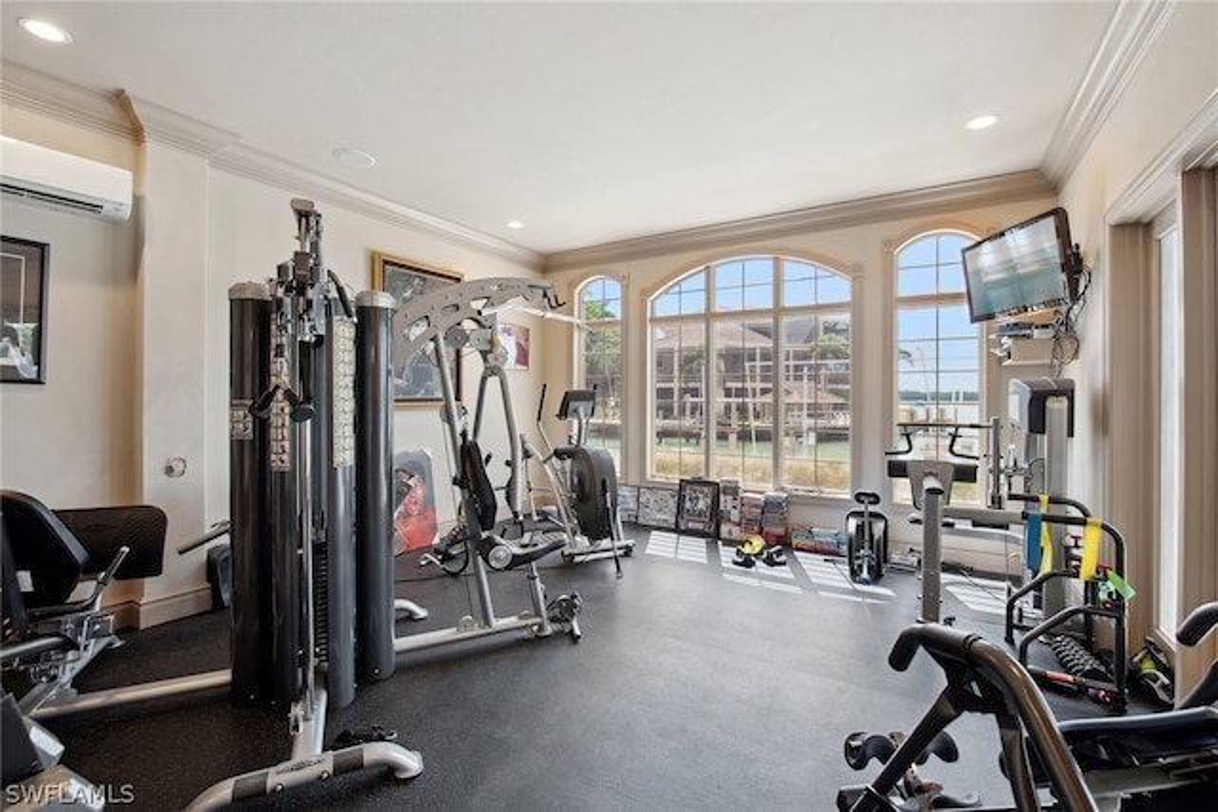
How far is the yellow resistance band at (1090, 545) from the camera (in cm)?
234.2
